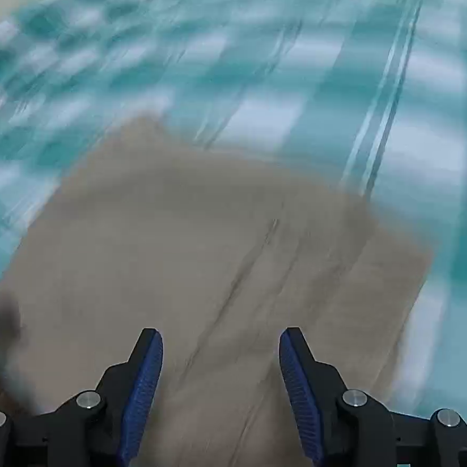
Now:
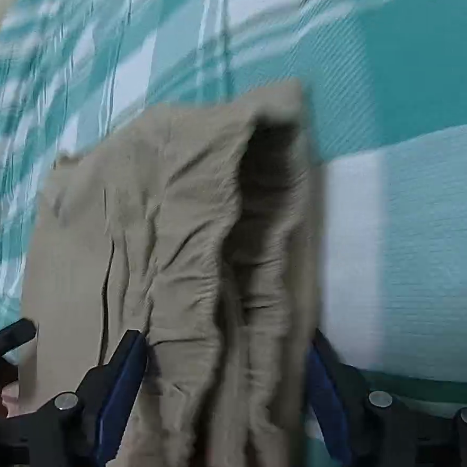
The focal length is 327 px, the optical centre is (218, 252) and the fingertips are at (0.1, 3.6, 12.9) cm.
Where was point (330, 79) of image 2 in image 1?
[434, 254]
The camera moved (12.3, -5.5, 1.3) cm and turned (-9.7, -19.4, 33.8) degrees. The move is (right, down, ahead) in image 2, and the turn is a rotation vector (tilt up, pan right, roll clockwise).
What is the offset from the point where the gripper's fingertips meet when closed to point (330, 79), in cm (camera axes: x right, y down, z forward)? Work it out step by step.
In image 1: (434, 254)
Lens distortion: too large to triangulate
Depth by eye ≈ 11.5 cm
Right of the camera ≈ 4.6 cm
Down from the camera ≈ -7.1 cm
Offset = (right, down, depth) - fingertips = (4.6, -7.1, 11.5) - (0.1, 3.6, 12.9) = (4.5, -10.7, -1.4) cm
If I closed now, would that point be between the fingertips? no
